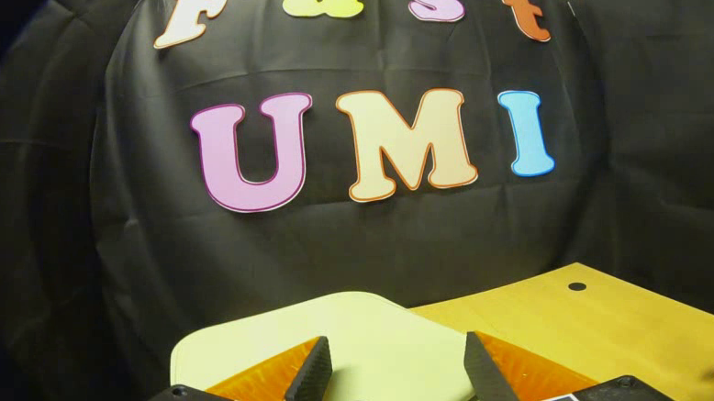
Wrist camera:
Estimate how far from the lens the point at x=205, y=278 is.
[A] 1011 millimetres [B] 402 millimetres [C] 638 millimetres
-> C
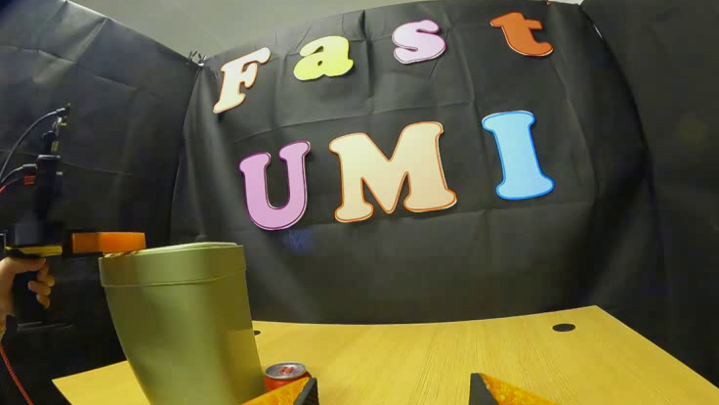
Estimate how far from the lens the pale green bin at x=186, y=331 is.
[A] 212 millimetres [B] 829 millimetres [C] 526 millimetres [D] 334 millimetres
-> D
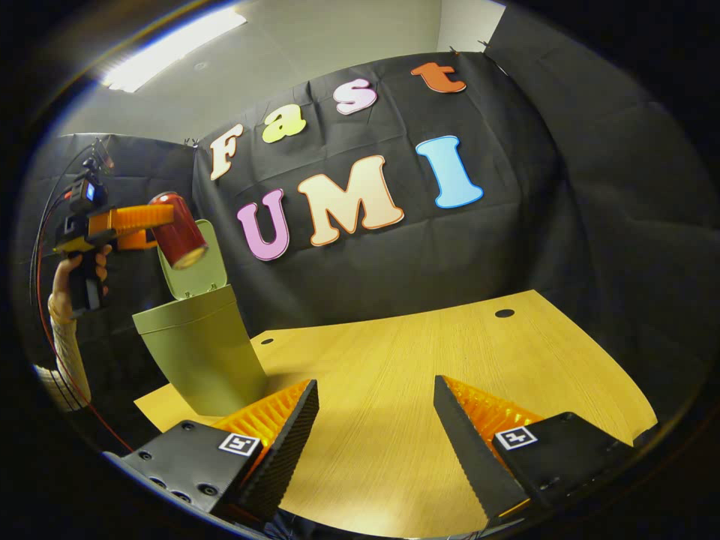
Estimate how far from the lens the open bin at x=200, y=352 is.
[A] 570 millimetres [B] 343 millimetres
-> B
